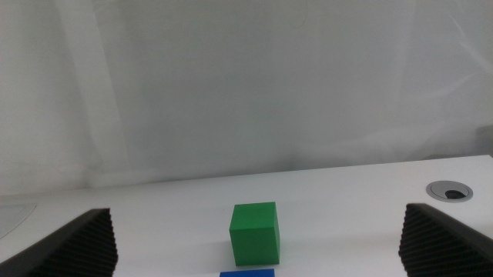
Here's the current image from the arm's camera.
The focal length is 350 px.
### How far is the green cube at (255, 232) from the end of the gripper fingers?
A: 5.4 inches B: 38.6 inches C: 20.0 inches D: 10.4 inches
D

